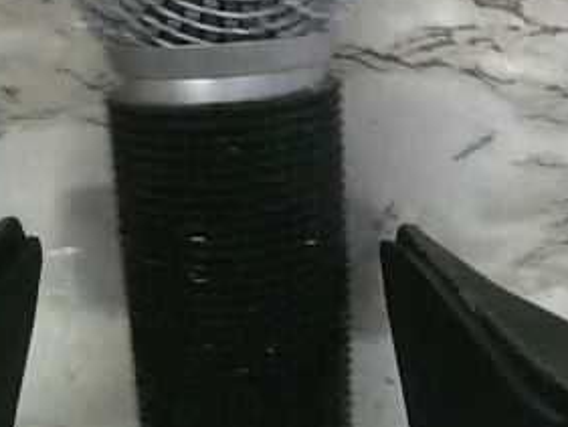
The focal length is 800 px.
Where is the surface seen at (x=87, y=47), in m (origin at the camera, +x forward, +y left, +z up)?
(0.153, 0.039, 0.033)

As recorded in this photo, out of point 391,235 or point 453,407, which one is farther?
point 391,235

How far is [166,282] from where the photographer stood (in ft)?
0.405

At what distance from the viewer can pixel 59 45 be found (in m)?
0.153

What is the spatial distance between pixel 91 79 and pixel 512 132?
0.274ft

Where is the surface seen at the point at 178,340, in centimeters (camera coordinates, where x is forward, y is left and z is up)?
(12.5, 1.7, -2.0)

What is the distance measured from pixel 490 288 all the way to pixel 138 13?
6.2 cm

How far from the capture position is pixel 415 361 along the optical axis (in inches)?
4.91

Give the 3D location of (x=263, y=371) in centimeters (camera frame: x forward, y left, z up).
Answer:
(12.6, 0.3, -2.4)

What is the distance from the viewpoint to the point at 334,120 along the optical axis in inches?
5.00

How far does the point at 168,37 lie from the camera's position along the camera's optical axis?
112 mm

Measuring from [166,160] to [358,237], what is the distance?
0.189ft

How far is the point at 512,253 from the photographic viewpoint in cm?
16.3

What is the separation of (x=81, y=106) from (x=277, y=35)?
5.8 cm

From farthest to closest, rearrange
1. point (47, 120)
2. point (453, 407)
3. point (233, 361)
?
point (47, 120), point (233, 361), point (453, 407)

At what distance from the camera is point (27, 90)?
156mm

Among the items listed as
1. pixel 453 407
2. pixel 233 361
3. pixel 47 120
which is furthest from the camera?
pixel 47 120

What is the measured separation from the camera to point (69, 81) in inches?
6.11

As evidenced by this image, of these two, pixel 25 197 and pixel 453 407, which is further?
pixel 25 197

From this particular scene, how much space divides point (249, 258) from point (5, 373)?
0.043 m

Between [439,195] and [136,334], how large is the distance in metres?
0.066

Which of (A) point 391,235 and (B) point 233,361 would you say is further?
(A) point 391,235

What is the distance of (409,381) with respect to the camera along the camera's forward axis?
5.10 inches
